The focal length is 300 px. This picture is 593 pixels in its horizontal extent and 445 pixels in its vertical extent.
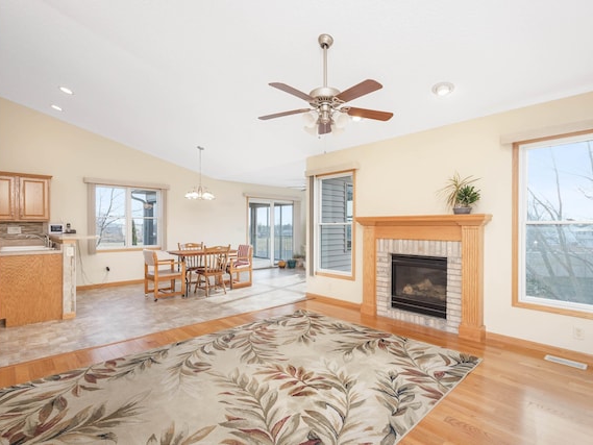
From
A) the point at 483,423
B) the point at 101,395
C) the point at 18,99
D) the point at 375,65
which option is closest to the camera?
the point at 483,423

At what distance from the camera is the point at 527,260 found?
3.33 meters

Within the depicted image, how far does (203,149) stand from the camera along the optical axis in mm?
6377

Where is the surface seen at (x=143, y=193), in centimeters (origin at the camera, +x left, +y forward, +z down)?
(358, 731, -68)

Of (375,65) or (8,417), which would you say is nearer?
(8,417)

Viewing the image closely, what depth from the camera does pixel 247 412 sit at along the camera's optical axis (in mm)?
2195

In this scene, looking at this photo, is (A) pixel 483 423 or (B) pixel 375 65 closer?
(A) pixel 483 423

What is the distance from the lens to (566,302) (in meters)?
3.06

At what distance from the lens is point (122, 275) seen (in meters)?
6.86

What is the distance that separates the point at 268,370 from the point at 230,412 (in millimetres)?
644

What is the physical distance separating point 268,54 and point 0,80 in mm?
4667

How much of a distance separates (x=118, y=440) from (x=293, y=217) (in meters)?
8.43

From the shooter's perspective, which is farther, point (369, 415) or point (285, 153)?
point (285, 153)

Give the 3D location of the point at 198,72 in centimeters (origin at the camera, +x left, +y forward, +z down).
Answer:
(118, 374, -182)

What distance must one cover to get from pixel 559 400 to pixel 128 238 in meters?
7.62

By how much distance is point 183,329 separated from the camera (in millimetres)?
3955

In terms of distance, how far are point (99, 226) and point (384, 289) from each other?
6039mm

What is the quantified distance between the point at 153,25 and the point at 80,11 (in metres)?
0.74

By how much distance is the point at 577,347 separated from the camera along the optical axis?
9.56 ft

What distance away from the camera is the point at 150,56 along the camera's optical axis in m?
3.61

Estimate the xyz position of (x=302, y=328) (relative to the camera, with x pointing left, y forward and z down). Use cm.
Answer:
(-9, 393, 138)

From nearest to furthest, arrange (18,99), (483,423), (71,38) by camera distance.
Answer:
1. (483,423)
2. (71,38)
3. (18,99)

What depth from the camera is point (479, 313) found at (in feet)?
11.4
